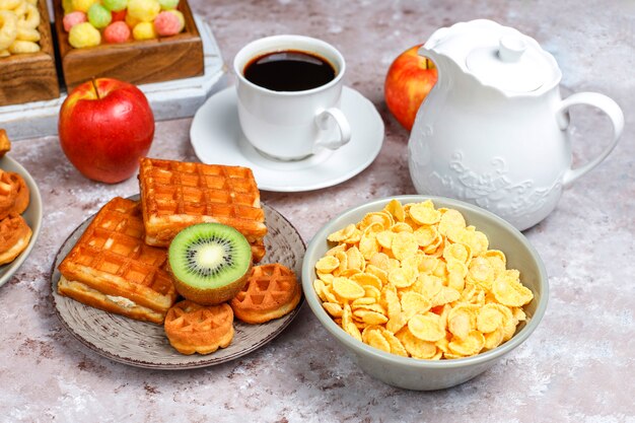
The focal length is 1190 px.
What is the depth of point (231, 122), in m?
0.983
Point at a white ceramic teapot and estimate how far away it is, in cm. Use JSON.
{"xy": [497, 123], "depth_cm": 82.6}
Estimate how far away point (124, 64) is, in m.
0.982
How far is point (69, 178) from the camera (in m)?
0.943
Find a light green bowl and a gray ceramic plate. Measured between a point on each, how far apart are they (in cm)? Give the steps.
Light green bowl: pixel (434, 368), depth ≈ 73.0 cm
Gray ceramic plate: pixel (150, 335), depth ≈ 79.4 cm
Offset in the image plane ≈ 18.3 cm
Depth offset = 79.4 - 73.0 = 6.4 cm
Straight-line distance = √(offset in the image plane² + depth offset²) = √(18.3² + 6.4²) = 19.4 cm
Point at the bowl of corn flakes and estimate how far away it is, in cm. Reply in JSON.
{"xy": [424, 289], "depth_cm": 77.5}
